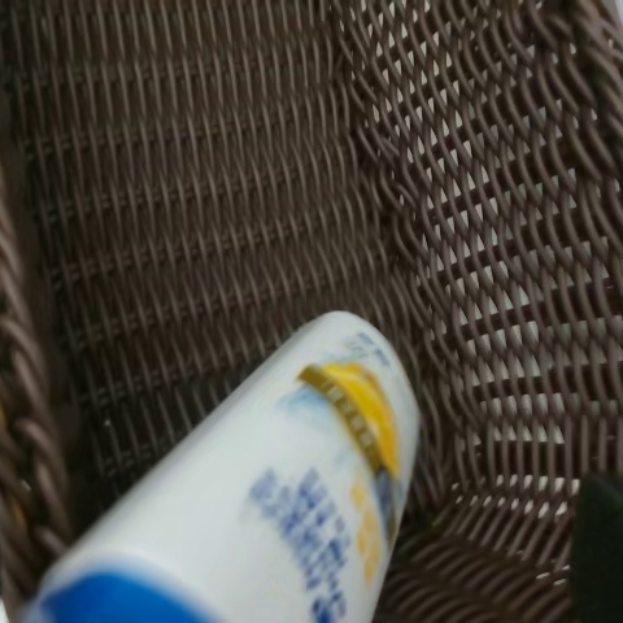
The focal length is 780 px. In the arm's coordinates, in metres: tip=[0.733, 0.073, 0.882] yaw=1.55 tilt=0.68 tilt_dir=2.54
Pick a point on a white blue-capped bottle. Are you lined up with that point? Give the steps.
White blue-capped bottle: at (284, 469)
Spot straight below the gripper: (206, 501)
Gap right in the image: about 0.023 m
Gap up in the image: about 0.005 m
Image right, in the arm's axes = (cos(yaw), sin(yaw)) = (cos(1.55), sin(1.55)) = (0.021, 1.000)
Image up, in the arm's axes = (-sin(yaw), cos(yaw)) = (-1.000, 0.021)
Move = gap right * image right + gap up * image up = 0.023 * (0.021, 1.000) + 0.005 * (-1.000, 0.021) = (-0.005, 0.023) m
Goal = tip + move = (0.733, 0.073) + (-0.005, 0.023) = (0.728, 0.096) m
Length of the move = sqrt((-0.005)^2 + 0.023^2) = 0.024 m
Lined up (within 0.02 m)? 0.024 >= 0.02, so no
